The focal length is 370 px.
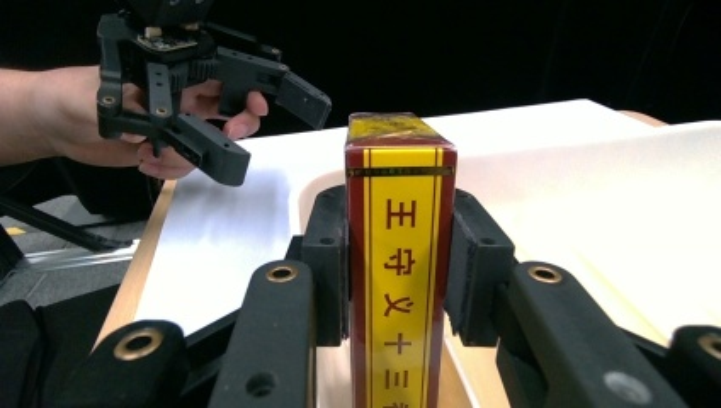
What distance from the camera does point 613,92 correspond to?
3.973 feet

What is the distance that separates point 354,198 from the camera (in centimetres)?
8.5

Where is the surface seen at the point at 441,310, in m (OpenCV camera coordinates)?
(0.021, 0.028, 0.096)

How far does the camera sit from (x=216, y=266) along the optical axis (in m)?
0.246

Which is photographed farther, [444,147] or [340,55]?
[340,55]

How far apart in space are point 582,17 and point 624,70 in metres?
0.232

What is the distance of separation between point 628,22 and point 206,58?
1.346 meters

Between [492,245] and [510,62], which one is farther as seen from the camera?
[510,62]

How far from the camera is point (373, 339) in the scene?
0.098 metres

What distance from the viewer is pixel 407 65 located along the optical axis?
1.083 meters

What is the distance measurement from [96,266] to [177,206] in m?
1.220

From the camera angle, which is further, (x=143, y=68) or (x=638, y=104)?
(x=638, y=104)

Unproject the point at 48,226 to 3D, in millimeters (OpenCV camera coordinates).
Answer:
(-976, 73, 1149)

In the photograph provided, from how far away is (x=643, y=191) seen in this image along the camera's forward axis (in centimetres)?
19.5

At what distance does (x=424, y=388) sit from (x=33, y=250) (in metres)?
1.678

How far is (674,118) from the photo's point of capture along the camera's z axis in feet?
3.749

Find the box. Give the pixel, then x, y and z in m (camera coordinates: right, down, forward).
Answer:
[400, 255], at (0.010, 0.013, 0.090)

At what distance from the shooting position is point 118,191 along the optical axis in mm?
1449
